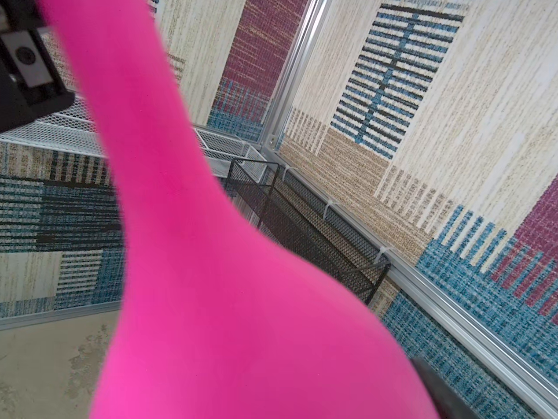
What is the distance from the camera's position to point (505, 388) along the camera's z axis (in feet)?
1.264

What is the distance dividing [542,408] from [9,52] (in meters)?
0.510

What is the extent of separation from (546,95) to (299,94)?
0.440m

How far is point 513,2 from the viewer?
37.7 cm

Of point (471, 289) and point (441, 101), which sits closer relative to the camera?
point (471, 289)

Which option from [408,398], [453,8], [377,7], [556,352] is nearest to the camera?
[408,398]

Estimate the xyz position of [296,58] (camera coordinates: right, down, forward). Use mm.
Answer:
(41, -311, 657)

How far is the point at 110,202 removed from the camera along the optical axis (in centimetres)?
60.5

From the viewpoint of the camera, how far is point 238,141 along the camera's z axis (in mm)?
668

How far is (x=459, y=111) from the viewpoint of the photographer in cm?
42.4

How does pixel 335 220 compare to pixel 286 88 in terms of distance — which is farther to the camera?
pixel 286 88

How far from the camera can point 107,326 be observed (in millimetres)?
612

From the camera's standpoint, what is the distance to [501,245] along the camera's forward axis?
386 mm

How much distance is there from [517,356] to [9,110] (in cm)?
49.7

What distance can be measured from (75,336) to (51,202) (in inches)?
9.37

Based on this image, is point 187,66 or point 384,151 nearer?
point 384,151

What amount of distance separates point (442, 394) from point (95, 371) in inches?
24.71

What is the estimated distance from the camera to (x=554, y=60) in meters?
0.345

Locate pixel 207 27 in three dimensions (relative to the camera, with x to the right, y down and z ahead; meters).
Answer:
(-0.128, -0.305, 0.541)

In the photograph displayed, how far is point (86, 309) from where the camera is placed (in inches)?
25.38

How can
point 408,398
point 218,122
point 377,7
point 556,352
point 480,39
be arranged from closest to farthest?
point 408,398, point 556,352, point 480,39, point 377,7, point 218,122

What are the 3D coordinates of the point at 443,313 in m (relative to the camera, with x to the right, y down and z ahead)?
(0.226, 0.133, 0.399)

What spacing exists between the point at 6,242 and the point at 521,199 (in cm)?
80.6
